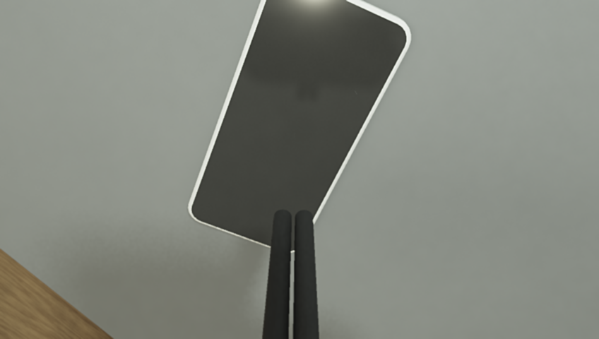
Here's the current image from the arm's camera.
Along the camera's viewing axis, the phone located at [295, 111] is 0.225 m out.
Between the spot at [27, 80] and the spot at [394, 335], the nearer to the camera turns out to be the spot at [27, 80].
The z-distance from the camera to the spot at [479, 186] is 0.250 m.
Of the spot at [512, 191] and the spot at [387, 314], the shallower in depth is the spot at [512, 191].
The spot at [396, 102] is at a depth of 0.229 m.
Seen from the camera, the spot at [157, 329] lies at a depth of 0.317 m.
